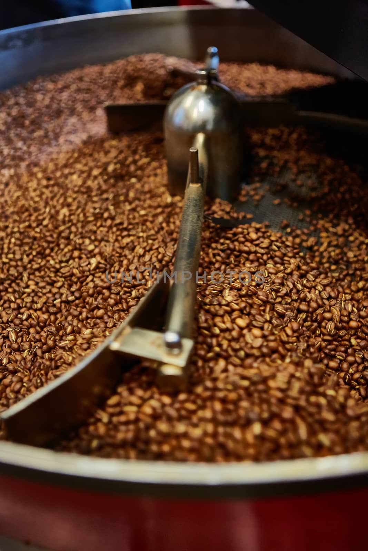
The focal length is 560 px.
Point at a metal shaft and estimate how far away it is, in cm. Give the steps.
Position in the image: (187, 250)
Edges: (173, 352), (202, 134)
Size in the image = √((202 − 173)² + (352 − 134)²) = 220 px
True size ≈ 20.0 cm
Distance from the camera = focal length × true size ÷ size in the image = 560 × 20.0 ÷ 220 = 50.9 cm
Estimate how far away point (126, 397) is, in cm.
43.5
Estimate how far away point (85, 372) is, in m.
0.423
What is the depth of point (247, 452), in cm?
39.2
